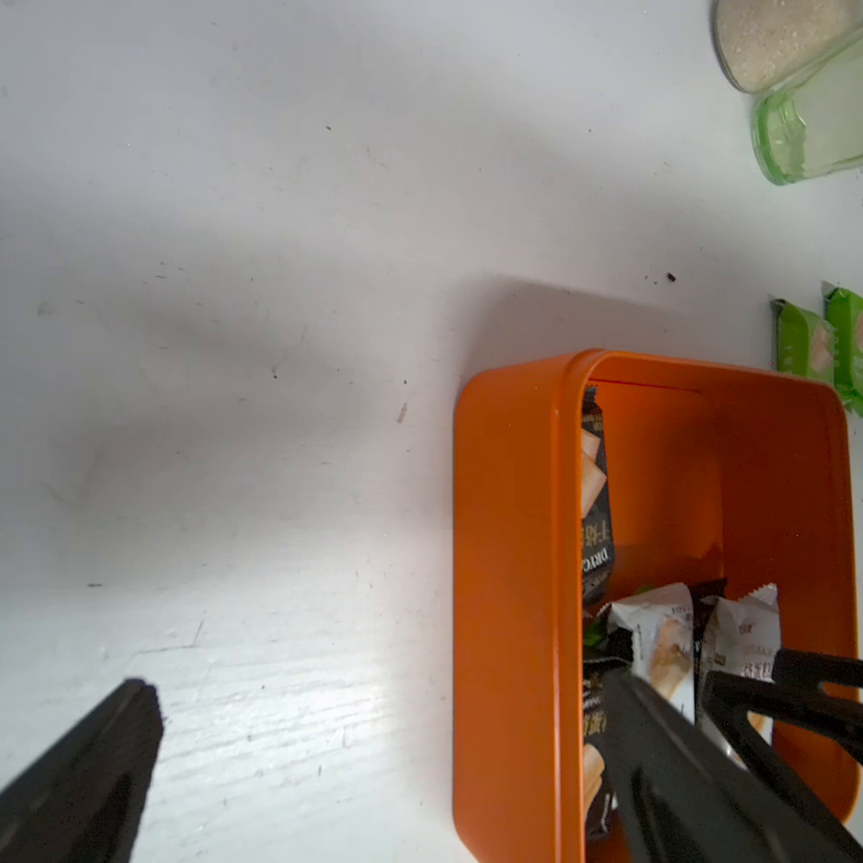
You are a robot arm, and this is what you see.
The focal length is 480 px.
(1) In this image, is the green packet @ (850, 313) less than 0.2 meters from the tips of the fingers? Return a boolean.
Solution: False
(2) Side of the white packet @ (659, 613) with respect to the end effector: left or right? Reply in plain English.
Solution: For alignment with the white packet @ (659, 613), the direction of travel is right.
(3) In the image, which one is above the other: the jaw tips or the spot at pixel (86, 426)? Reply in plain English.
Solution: In the image, the spot at pixel (86, 426) is above the jaw tips.
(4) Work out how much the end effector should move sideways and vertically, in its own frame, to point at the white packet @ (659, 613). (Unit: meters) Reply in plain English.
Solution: To center the white packet @ (659, 613) on the tool axis, the gripper moves 0.112 meters right and 0.066 meters down.
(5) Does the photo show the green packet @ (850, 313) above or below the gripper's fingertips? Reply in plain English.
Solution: In the photo, the green packet @ (850, 313) is above the gripper's fingertips.
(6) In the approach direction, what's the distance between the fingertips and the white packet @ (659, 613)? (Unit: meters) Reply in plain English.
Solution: The fingertips would draw level with the white packet @ (659, 613) after a forward move of 0.081 meters.
